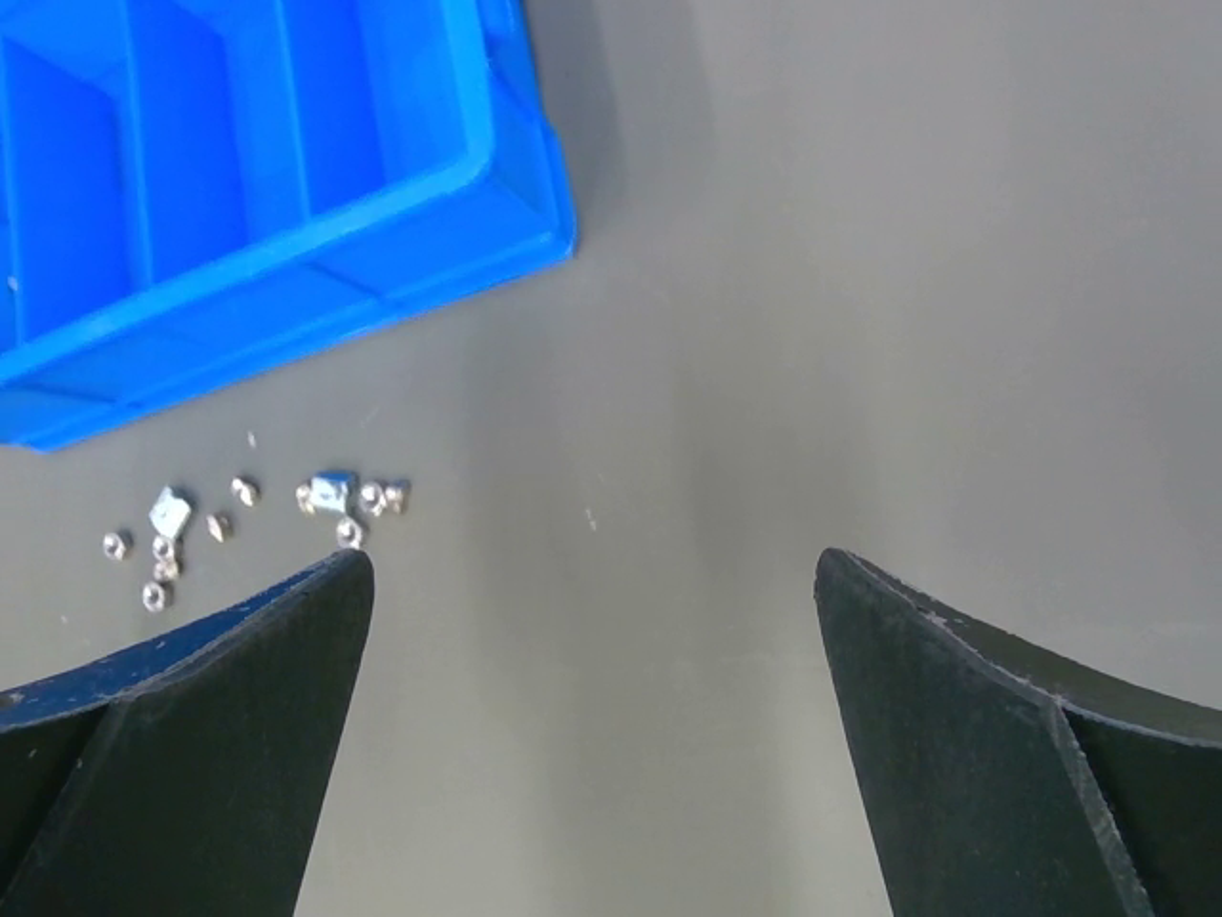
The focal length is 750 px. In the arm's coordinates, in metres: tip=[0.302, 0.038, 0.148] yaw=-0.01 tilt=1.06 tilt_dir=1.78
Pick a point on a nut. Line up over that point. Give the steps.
Nut: pixel (117, 545)
Spot straight below the gripper: (729, 570)
Error right in the picture ~ -0.320 m
Error up in the picture ~ 0.011 m
Picture right, in the arm's axes = (cos(yaw), sin(yaw)) = (cos(-0.01), sin(-0.01)) = (1.000, -0.010)
Picture up, in the arm's axes = (-sin(yaw), cos(yaw)) = (0.010, 1.000)
Move = error right * picture right + error up * picture up = -0.320 * (1.000, -0.010) + 0.011 * (0.010, 1.000) = (-0.320, 0.014) m
Goal = tip + move = (0.302, 0.038) + (-0.320, 0.014) = (-0.018, 0.052) m
Length of the move = sqrt((-0.320)**2 + 0.014**2) = 0.320 m
Lined up before moving (within 0.02 m)? 0.320 >= 0.02, so no
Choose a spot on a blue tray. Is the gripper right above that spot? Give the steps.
Blue tray: pixel (249, 182)
Spot straight below the gripper: (729, 570)
Error right in the picture ~ -0.232 m
Error up in the picture ~ 0.189 m
Picture right, in the arm's axes = (cos(yaw), sin(yaw)) = (cos(-0.01), sin(-0.01)) = (1.000, -0.010)
Picture up, in the arm's axes = (-sin(yaw), cos(yaw)) = (0.010, 1.000)
Move = error right * picture right + error up * picture up = -0.232 * (1.000, -0.010) + 0.189 * (0.010, 1.000) = (-0.230, 0.191) m
Goal = tip + move = (0.302, 0.038) + (-0.230, 0.191) = (0.072, 0.229) m
Length of the move = sqrt((-0.230)**2 + 0.191**2) = 0.299 m
Lined up (within 0.02 m)? 0.299 >= 0.02, so no
